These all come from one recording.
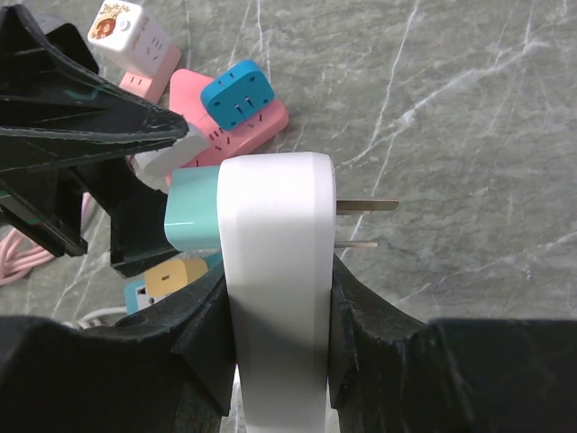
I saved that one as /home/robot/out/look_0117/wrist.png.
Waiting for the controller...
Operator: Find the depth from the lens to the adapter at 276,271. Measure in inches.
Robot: The adapter at 276,271 is at a depth of 4.0 inches.
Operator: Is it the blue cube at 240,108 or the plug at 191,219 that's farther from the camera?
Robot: Of the blue cube at 240,108 and the plug at 191,219, the camera is farther from the blue cube.
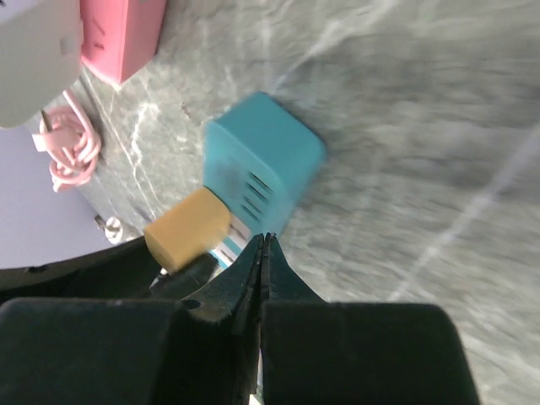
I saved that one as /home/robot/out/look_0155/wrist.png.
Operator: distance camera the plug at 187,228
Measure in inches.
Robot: The camera sees the plug at 187,228 at a depth of 7.2 inches.
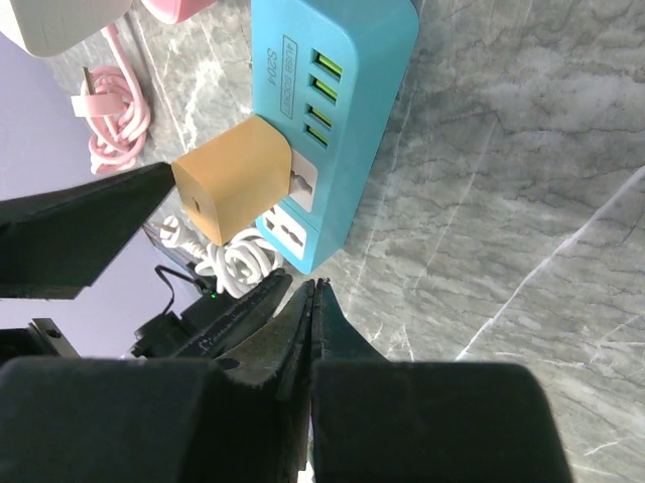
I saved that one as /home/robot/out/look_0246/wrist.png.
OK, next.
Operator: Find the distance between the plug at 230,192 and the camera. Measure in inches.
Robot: From the lens, the plug at 230,192 is about 6.1 inches away.
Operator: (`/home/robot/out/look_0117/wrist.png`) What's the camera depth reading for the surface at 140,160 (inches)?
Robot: In camera coordinates, the surface at 140,160 has a depth of 13.0 inches.
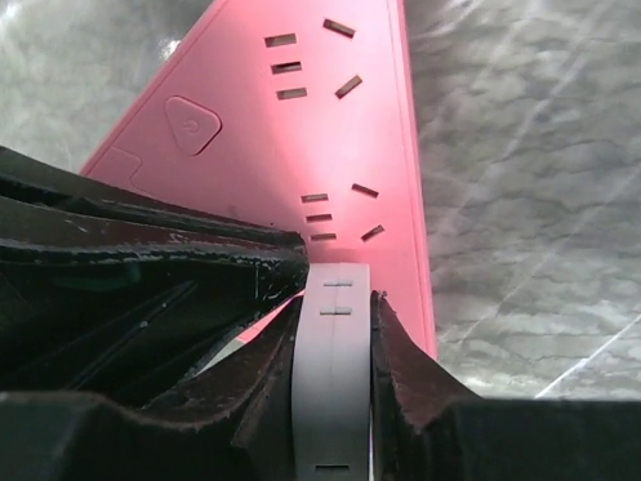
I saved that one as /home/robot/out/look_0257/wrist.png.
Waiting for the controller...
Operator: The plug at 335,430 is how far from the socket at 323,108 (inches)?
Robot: The estimated distance from the plug at 335,430 to the socket at 323,108 is 3.0 inches.
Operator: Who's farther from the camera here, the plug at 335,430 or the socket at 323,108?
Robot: Of the plug at 335,430 and the socket at 323,108, the more distant from the viewpoint is the socket.
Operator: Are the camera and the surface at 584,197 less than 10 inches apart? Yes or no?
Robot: Yes.
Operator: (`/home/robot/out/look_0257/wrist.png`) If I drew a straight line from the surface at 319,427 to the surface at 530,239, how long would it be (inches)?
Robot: The 3D distance between the surface at 319,427 and the surface at 530,239 comes to 4.0 inches.
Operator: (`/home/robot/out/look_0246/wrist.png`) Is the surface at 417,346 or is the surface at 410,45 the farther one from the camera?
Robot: Of the surface at 417,346 and the surface at 410,45, the one farther from the camera is the surface at 417,346.
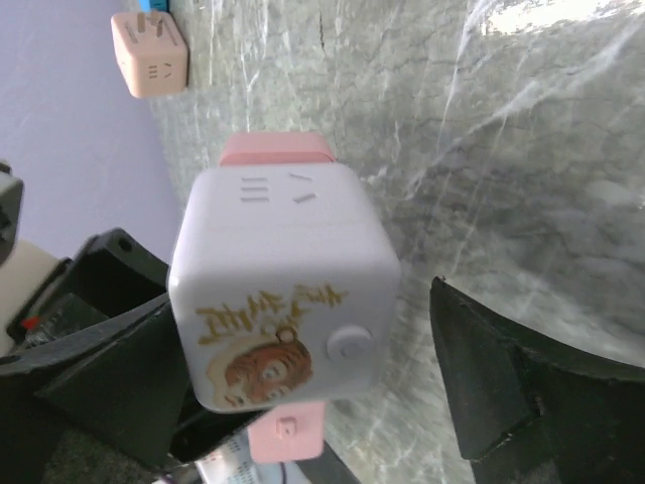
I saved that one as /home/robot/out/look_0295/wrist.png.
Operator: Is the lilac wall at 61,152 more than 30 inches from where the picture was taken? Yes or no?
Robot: No.
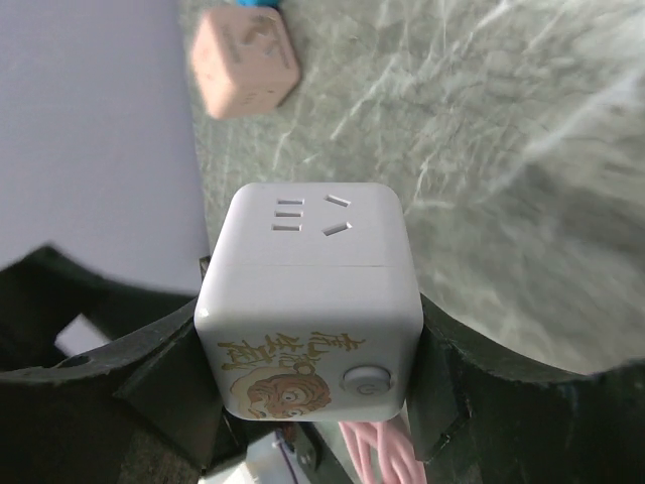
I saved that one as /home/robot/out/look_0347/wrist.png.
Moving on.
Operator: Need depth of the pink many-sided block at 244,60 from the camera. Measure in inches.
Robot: The photo places the pink many-sided block at 244,60 at a depth of 10.1 inches.
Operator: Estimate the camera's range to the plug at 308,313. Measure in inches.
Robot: Seen from the camera, the plug at 308,313 lies at a depth of 3.7 inches.
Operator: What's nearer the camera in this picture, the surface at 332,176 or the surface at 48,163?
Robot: Comparing how far the surface at 332,176 and the surface at 48,163 are from the camera, the nearer is the surface at 332,176.
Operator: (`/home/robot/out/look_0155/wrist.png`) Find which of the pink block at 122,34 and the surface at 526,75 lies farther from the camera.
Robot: Of the pink block at 122,34 and the surface at 526,75, the camera is farther from the pink block at 122,34.
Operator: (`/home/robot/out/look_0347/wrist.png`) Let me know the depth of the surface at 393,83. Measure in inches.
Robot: The estimated depth of the surface at 393,83 from the camera is 8.4 inches.
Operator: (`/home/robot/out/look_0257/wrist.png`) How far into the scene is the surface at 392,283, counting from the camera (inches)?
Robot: Seen from the camera, the surface at 392,283 lies at a depth of 5.8 inches.
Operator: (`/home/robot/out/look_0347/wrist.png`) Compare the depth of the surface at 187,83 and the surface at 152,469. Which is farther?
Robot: When the surface at 187,83 and the surface at 152,469 are compared by camera distance, the farther is the surface at 187,83.
